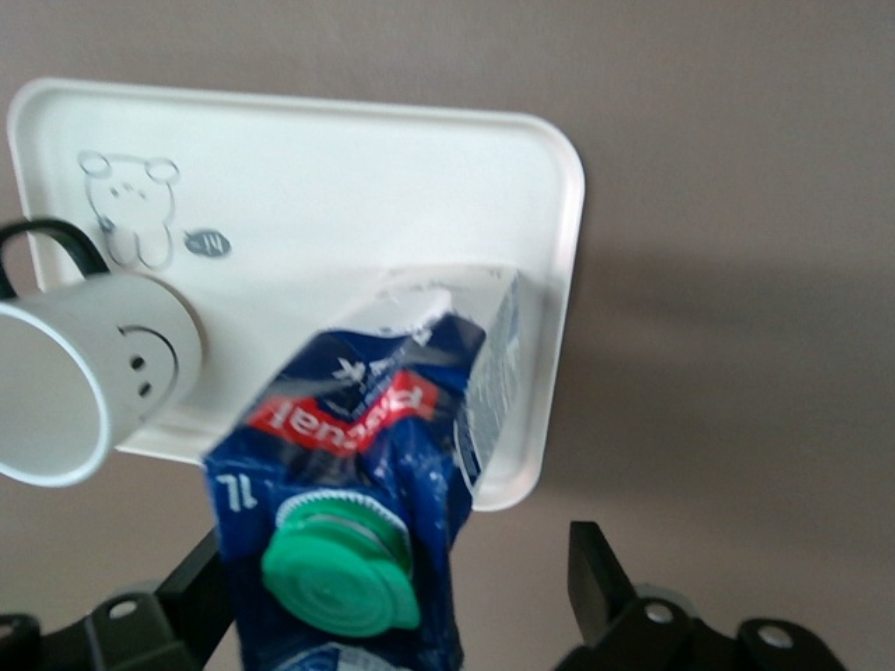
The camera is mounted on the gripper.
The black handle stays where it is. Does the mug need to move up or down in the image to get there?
Up
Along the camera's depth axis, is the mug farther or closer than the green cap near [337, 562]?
Farther
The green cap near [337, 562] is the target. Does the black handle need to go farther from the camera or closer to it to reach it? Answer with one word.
Closer
